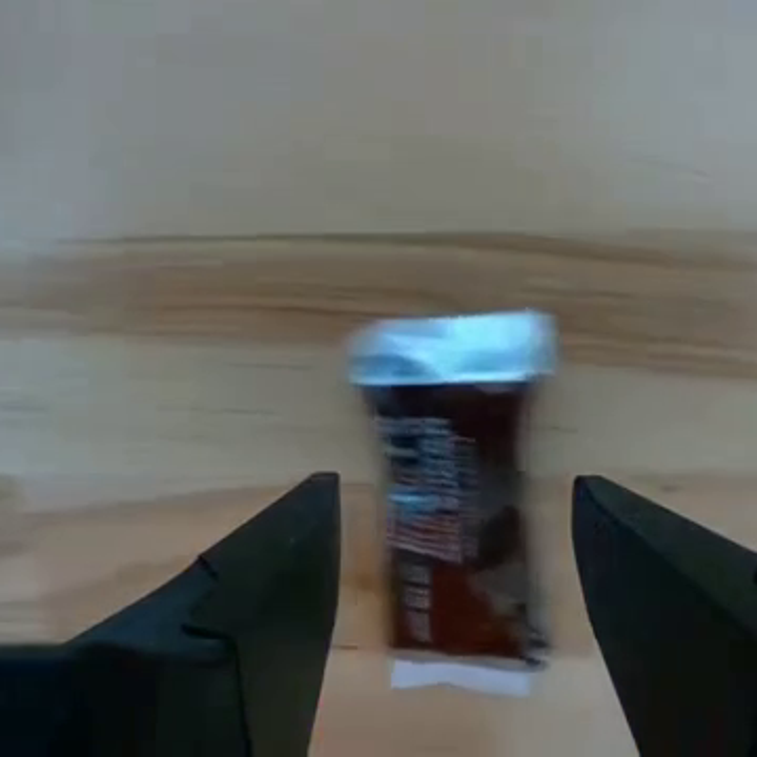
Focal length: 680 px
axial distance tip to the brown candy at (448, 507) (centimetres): 0.7
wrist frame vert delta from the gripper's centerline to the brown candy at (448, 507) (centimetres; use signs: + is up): -0.5
